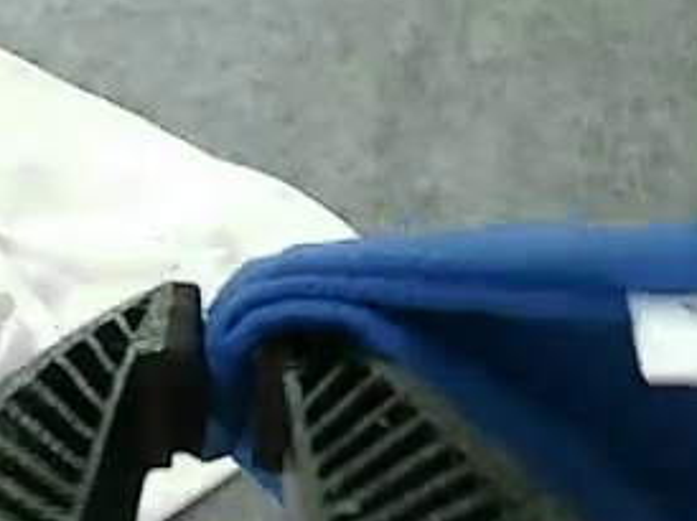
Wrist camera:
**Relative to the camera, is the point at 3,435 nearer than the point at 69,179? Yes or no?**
yes

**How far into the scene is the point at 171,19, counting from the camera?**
approx. 0.41m

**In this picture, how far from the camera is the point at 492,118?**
approx. 0.38m

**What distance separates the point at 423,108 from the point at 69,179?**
approx. 0.12m

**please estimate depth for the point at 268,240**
approx. 0.36m

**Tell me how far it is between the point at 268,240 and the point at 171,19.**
approx. 0.10m

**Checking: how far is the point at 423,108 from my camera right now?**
approx. 0.38m

